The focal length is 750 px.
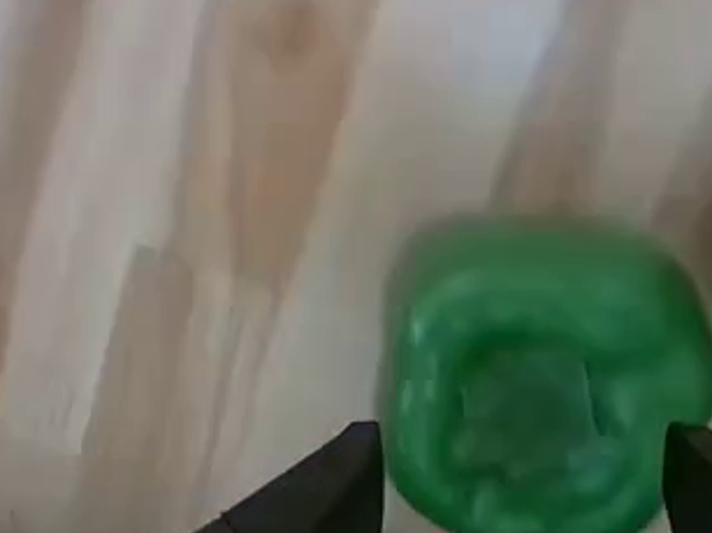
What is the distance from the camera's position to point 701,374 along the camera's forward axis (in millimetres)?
141

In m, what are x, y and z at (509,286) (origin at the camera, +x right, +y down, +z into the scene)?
(0.029, 0.004, 0.141)

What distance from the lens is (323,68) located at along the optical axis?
205mm

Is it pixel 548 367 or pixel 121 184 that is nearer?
pixel 548 367

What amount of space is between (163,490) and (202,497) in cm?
1.2

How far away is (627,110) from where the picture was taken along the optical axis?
0.201 metres

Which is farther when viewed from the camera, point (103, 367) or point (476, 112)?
point (103, 367)

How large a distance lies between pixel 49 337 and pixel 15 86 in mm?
68

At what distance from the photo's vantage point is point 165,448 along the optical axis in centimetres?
23.1

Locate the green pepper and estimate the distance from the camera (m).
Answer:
[548, 381], 0.142 m

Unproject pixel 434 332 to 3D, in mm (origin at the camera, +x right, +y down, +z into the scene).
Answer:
(16, 13, 145)

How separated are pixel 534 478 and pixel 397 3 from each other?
126 mm

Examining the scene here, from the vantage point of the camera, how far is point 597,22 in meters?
0.197

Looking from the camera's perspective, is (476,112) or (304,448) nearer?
(476,112)

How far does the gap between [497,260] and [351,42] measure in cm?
8.6

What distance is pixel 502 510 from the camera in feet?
0.487

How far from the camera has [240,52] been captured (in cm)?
20.5

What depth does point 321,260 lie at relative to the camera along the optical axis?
0.709ft
